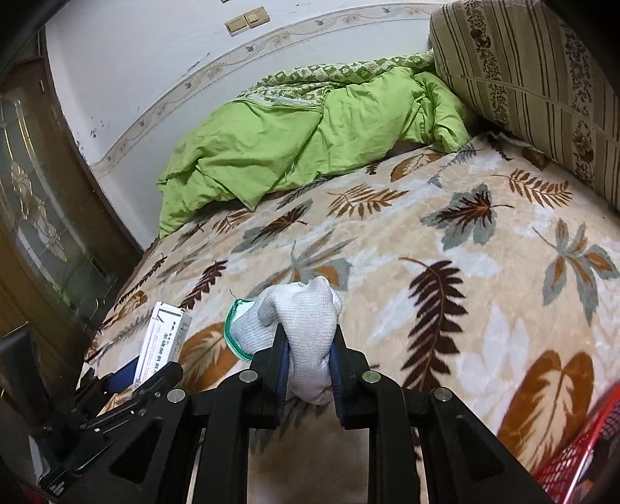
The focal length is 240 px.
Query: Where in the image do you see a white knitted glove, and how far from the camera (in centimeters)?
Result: 306,322, 11cm
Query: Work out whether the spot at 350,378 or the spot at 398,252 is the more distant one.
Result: the spot at 398,252
